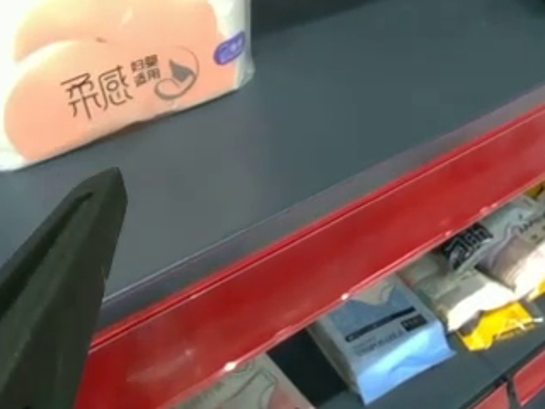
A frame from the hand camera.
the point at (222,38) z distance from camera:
11 inches
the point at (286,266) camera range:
9 inches
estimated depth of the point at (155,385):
9 inches
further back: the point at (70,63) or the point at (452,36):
the point at (452,36)
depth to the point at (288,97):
12 inches
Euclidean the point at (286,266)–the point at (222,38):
5 inches
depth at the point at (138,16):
10 inches
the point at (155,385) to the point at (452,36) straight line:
10 inches
